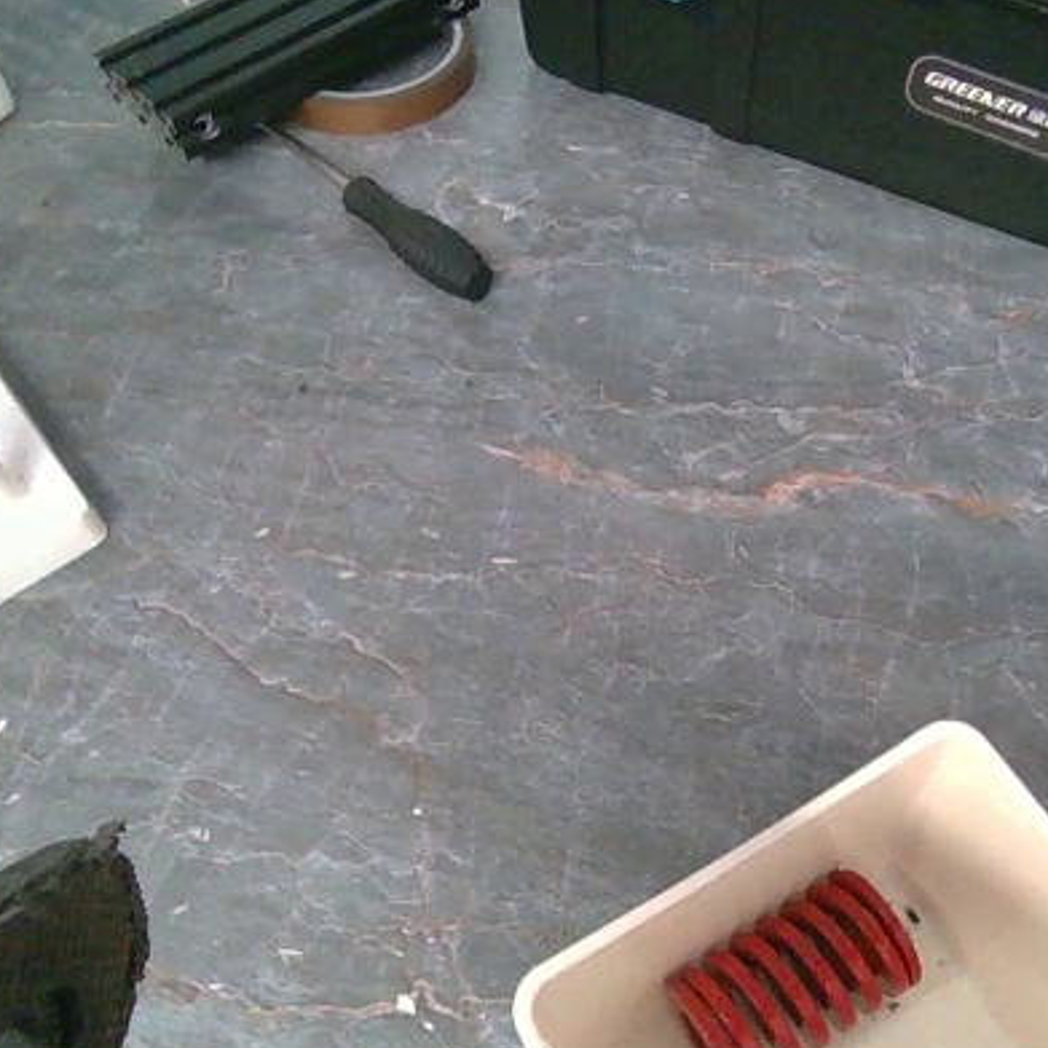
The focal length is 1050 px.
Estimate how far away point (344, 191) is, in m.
0.39
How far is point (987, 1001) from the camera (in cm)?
24.5
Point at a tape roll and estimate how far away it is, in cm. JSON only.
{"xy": [416, 95], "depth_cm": 42.3}
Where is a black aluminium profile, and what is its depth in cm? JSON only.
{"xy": [296, 33], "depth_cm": 41.1}
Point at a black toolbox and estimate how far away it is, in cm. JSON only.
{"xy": [1006, 76], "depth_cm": 33.7}
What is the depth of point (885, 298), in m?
0.38
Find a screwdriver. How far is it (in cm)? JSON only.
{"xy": [406, 229], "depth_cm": 38.0}
